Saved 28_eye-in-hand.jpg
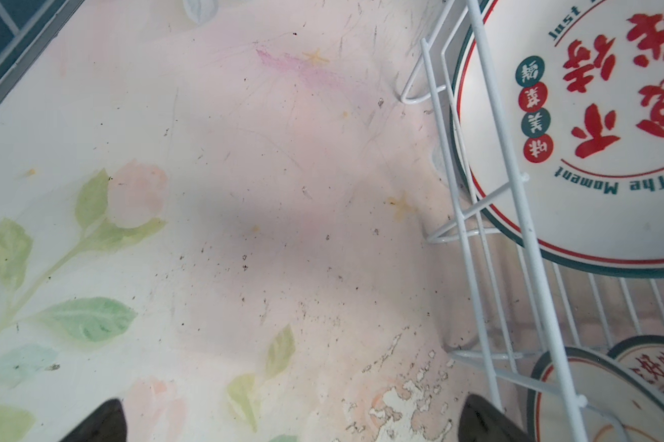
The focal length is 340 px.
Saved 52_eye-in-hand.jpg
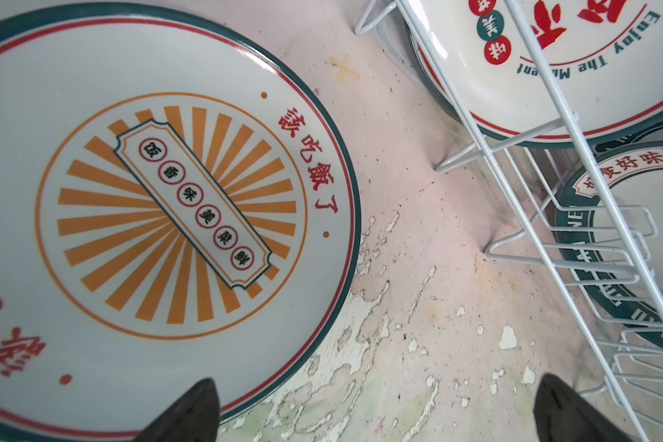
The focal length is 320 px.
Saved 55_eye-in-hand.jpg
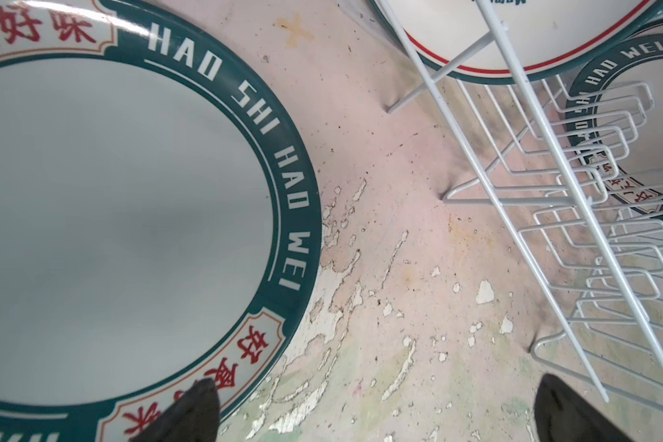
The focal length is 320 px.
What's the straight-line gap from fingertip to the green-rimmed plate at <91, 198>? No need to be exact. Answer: 6 inches, roughly.
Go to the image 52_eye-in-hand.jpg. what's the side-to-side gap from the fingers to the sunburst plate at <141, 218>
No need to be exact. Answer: Roughly 4 inches left.
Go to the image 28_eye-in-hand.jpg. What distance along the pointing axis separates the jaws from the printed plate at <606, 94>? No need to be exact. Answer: That'd be 6 inches.
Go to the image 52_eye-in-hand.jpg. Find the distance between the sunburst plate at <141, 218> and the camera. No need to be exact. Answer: Roughly 6 inches.
